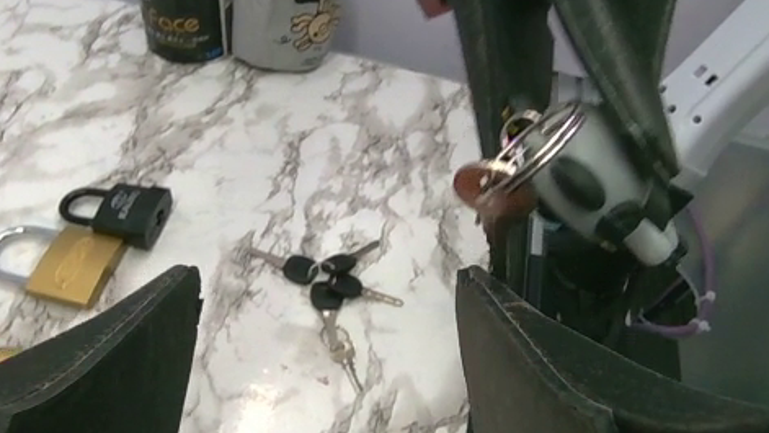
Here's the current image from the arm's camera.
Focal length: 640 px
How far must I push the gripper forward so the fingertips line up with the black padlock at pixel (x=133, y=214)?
24.7 centimetres
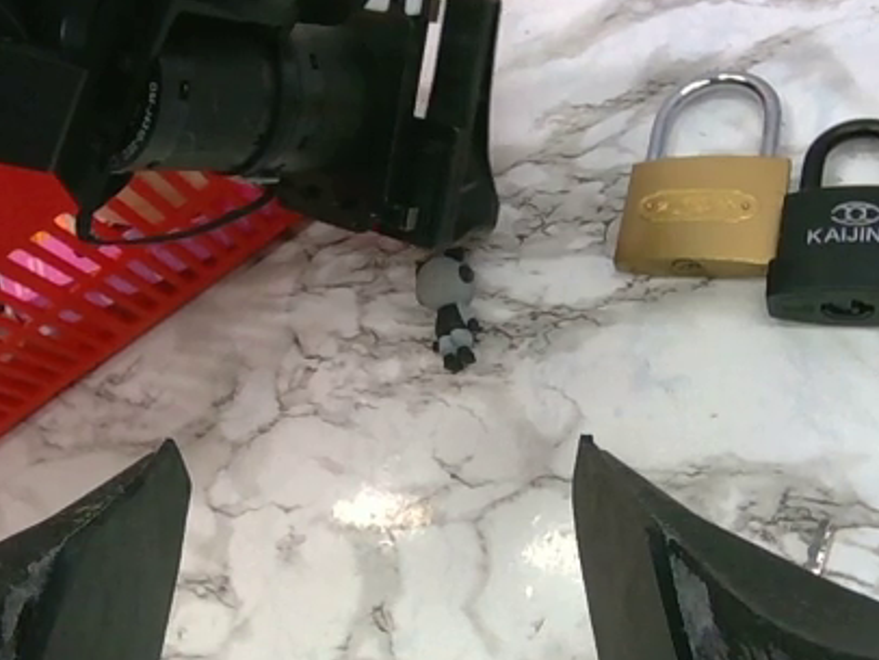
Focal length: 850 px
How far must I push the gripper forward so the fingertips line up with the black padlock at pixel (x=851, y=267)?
14.1 centimetres
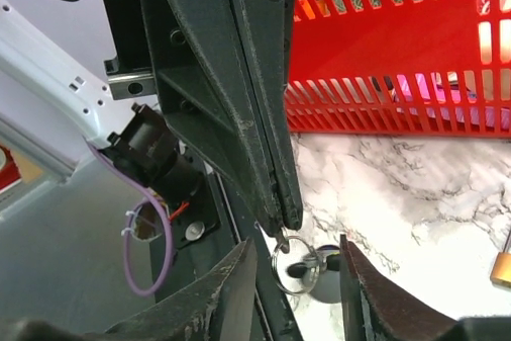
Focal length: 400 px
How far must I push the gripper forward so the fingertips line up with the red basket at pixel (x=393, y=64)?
24.7 centimetres
